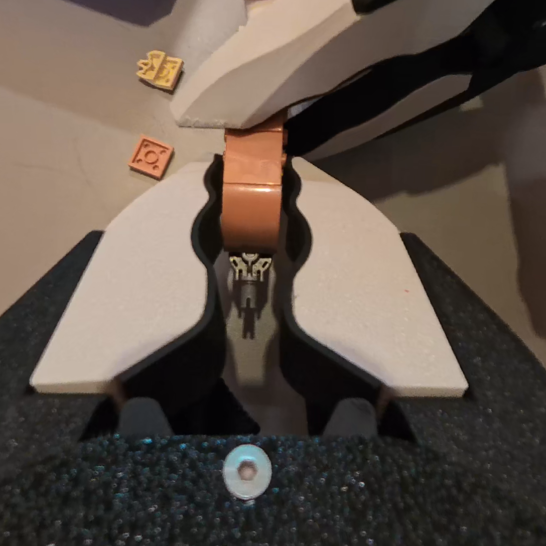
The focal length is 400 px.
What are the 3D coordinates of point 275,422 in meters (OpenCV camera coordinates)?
(0.000, 0.058, 0.181)

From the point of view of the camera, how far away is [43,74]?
0.175m

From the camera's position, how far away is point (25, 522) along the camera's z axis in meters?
0.049

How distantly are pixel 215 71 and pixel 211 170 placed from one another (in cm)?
2.8

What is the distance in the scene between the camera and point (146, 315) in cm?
7.5

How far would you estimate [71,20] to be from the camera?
17.8cm

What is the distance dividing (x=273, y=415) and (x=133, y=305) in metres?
0.119

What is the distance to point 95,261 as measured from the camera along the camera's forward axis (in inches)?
3.30

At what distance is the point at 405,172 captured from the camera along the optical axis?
196mm

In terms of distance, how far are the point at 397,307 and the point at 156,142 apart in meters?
0.140

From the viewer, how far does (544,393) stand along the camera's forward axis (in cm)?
6.8

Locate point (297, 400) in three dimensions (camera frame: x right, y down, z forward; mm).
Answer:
(9, 50, 183)

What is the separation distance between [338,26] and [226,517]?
0.289ft

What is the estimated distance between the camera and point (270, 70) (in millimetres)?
90

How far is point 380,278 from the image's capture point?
0.276ft

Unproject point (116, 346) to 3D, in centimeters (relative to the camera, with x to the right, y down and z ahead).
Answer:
(-2.6, 1.1, 7.0)
